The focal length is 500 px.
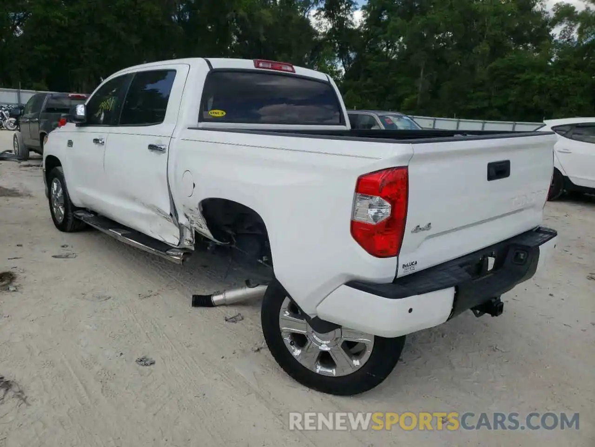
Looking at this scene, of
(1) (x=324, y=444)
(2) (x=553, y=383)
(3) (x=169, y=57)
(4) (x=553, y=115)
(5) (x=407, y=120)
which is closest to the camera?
(1) (x=324, y=444)

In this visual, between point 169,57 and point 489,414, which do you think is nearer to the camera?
point 489,414

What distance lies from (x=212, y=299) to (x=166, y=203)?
87 cm

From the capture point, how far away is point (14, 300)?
4.04 meters

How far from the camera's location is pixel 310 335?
2963 mm

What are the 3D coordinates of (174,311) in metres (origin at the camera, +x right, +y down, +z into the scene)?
(-0.98, 0.70, 3.98)

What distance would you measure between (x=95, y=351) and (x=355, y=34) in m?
56.5

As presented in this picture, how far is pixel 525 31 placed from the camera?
4556cm

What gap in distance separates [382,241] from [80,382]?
1.99 metres

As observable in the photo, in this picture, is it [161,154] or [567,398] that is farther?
[161,154]

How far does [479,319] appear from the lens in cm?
407

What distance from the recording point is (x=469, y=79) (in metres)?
43.7

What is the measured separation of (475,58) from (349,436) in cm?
4769

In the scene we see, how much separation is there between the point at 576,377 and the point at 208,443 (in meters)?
2.37

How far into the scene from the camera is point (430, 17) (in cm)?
4597

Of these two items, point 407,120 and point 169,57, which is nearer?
point 407,120

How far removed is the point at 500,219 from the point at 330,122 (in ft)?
6.81

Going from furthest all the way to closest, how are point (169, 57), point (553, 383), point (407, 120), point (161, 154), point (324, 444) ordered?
point (169, 57) → point (407, 120) → point (161, 154) → point (553, 383) → point (324, 444)

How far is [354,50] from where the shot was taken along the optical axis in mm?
55562

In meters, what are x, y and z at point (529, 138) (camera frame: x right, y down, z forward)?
(1.46, -0.53, 3.16)

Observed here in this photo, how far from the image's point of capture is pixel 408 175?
239 cm

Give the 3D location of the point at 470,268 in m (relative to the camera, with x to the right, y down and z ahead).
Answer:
(1.00, 0.26, 2.90)

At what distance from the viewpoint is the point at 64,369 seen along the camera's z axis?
3.12 metres
